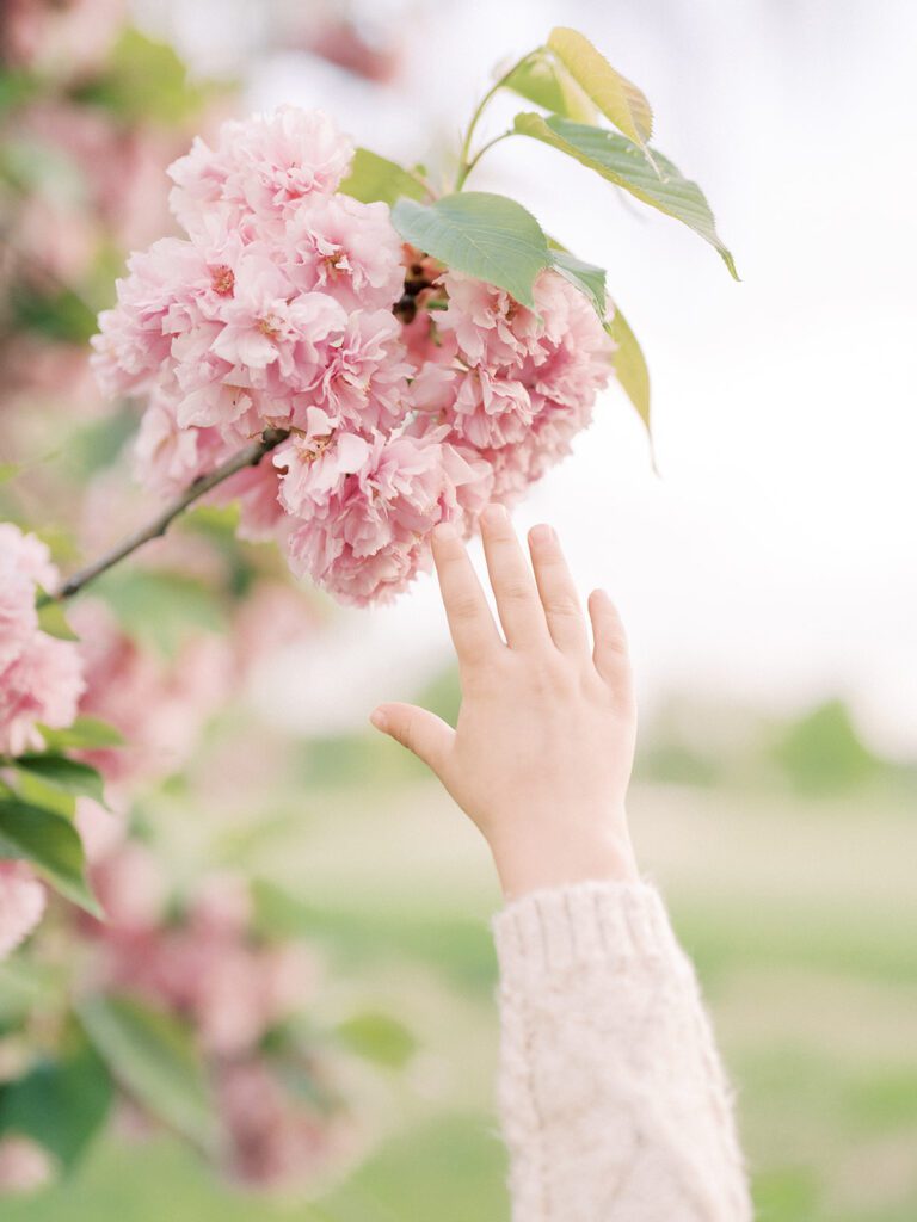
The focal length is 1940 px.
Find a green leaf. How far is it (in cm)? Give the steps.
Location: (629, 172)
Edges: (524, 113), (737, 275)
Span in pixels = √((737 − 524)² + (275 − 113)²) = 268 px
True span ≈ 9.3 cm
Distance from the camera = focal length × true span ÷ span in pixels = 1940 × 9.3 ÷ 268 = 67.3 cm
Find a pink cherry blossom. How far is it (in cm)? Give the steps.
Location: (338, 360)
Edges: (154, 247), (528, 481)
Span in pixels = √((528 − 154)² + (481 − 247)²) = 441 px
True span ≈ 15.6 cm
Distance from the camera = focal length × true span ÷ span in pixels = 1940 × 15.6 ÷ 441 = 68.6 cm
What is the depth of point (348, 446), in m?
0.671
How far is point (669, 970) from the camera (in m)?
0.709
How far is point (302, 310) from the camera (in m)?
0.664
